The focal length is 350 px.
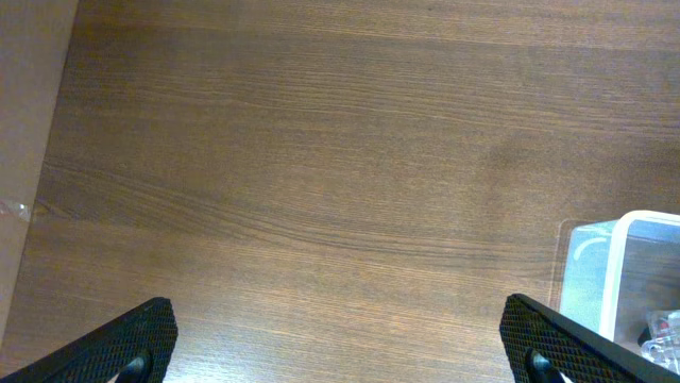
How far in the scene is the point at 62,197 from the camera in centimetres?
46.1

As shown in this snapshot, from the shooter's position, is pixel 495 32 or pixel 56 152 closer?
pixel 495 32

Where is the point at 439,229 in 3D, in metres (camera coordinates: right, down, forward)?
(0.113, 0.042, 0.398)

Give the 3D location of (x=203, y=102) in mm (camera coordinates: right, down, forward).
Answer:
(-183, -119, 456)

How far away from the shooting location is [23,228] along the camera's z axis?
0.457 m

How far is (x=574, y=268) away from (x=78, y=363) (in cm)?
43.4

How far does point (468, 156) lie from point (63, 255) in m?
0.532

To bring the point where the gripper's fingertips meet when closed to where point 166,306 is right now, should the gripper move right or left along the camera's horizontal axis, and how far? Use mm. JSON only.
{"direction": "left", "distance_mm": 46}

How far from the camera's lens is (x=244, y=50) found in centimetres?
46.0

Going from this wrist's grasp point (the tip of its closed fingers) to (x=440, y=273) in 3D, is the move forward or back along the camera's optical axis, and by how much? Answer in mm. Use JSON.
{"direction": "forward", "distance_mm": 296}

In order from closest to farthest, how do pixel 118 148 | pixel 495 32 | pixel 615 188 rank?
pixel 615 188
pixel 495 32
pixel 118 148

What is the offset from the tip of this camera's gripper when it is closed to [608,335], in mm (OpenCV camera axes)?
(210, 78, 172)

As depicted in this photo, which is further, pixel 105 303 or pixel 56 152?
pixel 56 152

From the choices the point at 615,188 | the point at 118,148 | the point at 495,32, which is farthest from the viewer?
the point at 118,148

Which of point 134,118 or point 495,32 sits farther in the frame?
point 134,118

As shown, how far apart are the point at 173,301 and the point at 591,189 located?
0.508 meters

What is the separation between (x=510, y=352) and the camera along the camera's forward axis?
0.092 meters

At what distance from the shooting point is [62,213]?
0.458m

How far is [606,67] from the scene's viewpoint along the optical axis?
401mm

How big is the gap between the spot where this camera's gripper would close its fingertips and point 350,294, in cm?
31.6

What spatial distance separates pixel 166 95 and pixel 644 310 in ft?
2.042

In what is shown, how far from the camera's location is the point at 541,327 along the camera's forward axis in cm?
7.8

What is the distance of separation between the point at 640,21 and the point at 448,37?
0.220m

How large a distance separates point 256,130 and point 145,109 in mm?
163

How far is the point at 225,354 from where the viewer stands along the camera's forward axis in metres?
0.407

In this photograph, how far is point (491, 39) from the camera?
0.422 meters

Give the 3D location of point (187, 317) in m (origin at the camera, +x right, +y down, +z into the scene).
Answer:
(-0.188, 0.152, 0.418)
